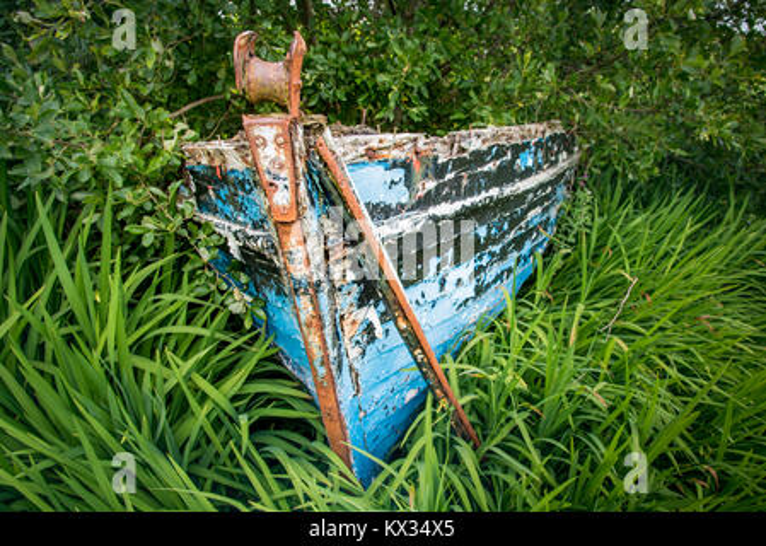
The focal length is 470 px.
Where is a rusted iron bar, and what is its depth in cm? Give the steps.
Pixel: (285, 207)
Opposite edges: (251, 33), (350, 466)
Apparent size = √((350 - 251)² + (466 - 33)²) = 444 px
Physical size ≈ 135.0 cm
Distance from the camera = focal length × physical size / apparent size = 470 × 135.0 / 444 = 142.9 cm
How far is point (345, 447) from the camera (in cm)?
187.1
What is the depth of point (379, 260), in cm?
153.7
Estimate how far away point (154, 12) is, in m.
2.147
